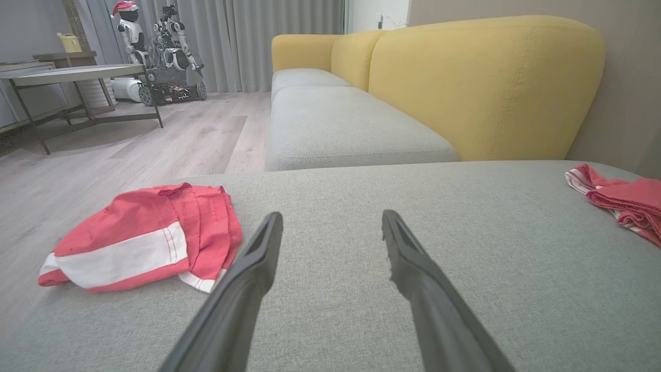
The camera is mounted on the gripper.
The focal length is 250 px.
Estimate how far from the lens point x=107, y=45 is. Its depth is about 113.5 inches.
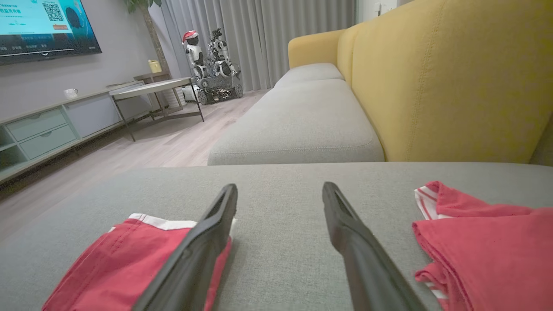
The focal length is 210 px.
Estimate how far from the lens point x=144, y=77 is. Its depth is about 103.5 inches.
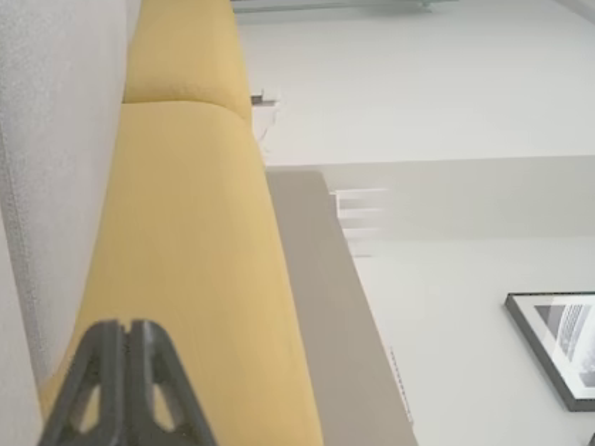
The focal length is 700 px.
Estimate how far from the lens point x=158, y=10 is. Its depth is about 91.7 inches.
